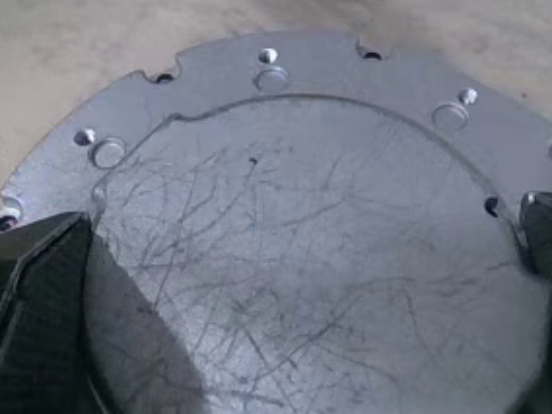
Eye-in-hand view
Q: Which is closer to the camera if you compare the spot at pixel (226, 90) and the spot at pixel (405, 14)?
A: The spot at pixel (226, 90)
Q: Which is closer to the camera if you compare the spot at pixel (78, 220) and the spot at pixel (2, 378)?
A: The spot at pixel (2, 378)
Q: Roughly how far is the spot at pixel (138, 381) from the spot at pixel (449, 150) in the actual scene (centimetres)?
A: 5.1 centimetres
Q: Guess how far the spot at pixel (449, 150) is from the lens. Report lengths in centimetres.
A: 10.6 centimetres
Q: Quick sanity check: the spot at pixel (138, 381) more than 20 centimetres out from the camera?
A: No
Q: What's the depth to the spot at pixel (348, 179) (centimetres)?
A: 10.3 centimetres
Q: Please compute the straight-line distance between the spot at pixel (405, 14) and the spot at pixel (2, 378). Report lengths in centimetres.
A: 12.1 centimetres
